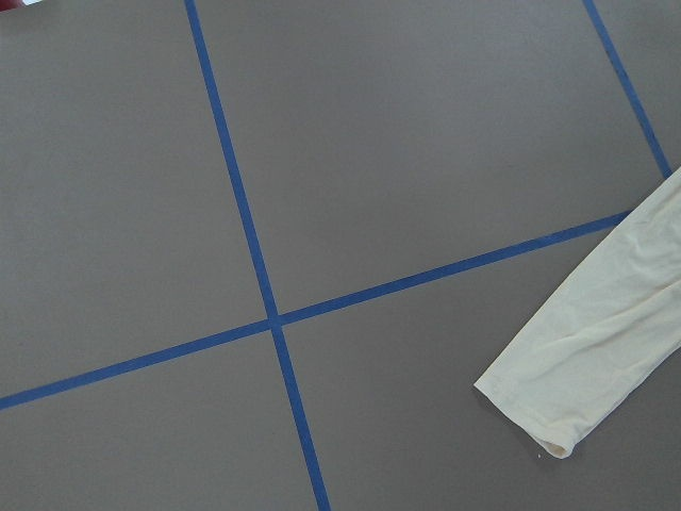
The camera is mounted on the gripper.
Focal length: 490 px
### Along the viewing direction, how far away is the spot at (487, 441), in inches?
16.8 inches

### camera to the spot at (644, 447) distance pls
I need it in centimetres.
42.4 centimetres

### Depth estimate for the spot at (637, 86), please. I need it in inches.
19.5 inches

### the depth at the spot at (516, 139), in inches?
19.0 inches

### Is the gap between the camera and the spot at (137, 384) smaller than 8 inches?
nope

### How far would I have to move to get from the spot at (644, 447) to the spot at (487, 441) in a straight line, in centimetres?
13.5 centimetres

